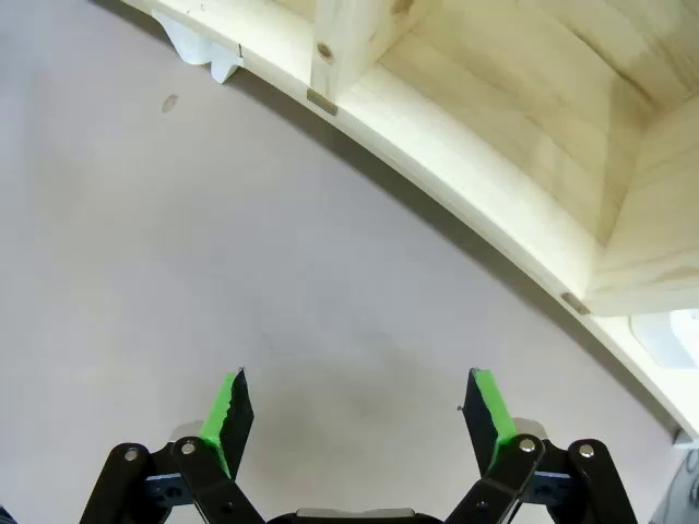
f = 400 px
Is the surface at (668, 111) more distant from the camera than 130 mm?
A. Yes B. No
A
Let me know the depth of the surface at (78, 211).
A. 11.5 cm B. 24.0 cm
B
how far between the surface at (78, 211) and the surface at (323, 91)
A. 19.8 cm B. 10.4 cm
A
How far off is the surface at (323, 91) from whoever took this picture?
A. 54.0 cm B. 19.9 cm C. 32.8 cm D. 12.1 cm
B
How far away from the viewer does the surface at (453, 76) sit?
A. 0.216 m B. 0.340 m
A
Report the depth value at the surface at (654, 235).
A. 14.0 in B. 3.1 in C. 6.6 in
C
